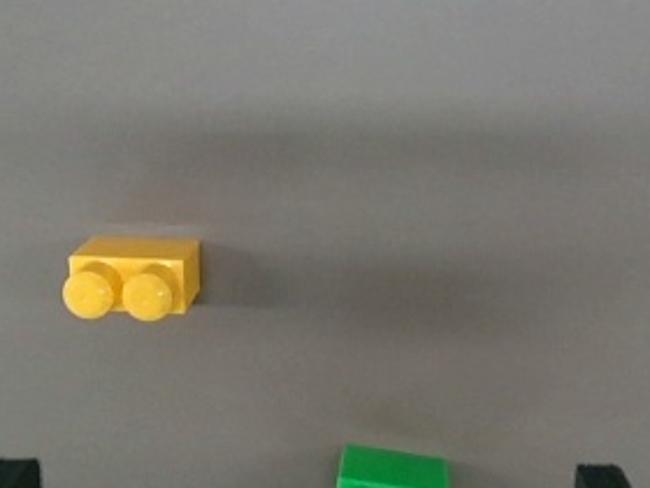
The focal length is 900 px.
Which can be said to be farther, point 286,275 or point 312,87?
point 286,275

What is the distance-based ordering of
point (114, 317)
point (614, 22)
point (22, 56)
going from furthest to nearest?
1. point (114, 317)
2. point (22, 56)
3. point (614, 22)

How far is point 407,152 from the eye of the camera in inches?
19.47

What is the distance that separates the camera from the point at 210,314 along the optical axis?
21.01 inches

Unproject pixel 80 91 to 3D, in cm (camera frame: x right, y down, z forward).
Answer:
(-13.5, -8.5, 49.9)

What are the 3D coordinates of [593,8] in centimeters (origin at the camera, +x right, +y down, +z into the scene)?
(14.3, -12.5, 46.2)

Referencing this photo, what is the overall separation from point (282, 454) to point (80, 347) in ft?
0.45

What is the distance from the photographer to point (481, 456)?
21.56 inches

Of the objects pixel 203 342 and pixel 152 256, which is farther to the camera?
pixel 203 342

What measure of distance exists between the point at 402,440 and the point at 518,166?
179 mm

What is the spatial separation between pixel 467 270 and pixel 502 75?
0.11m

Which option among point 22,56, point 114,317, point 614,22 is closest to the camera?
point 614,22

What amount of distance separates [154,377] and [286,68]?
201mm

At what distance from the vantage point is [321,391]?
54.3cm

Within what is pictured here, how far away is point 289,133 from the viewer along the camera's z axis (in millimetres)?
497

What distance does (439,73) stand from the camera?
18.88 inches

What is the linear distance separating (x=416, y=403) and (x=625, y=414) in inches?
4.82

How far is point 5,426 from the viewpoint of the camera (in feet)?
1.86

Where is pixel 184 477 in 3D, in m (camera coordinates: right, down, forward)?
(-0.084, 0.139, 0.568)

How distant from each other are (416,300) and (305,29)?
0.546 ft

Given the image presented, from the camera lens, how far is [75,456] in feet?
1.87

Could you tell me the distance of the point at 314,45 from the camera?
48.1 centimetres
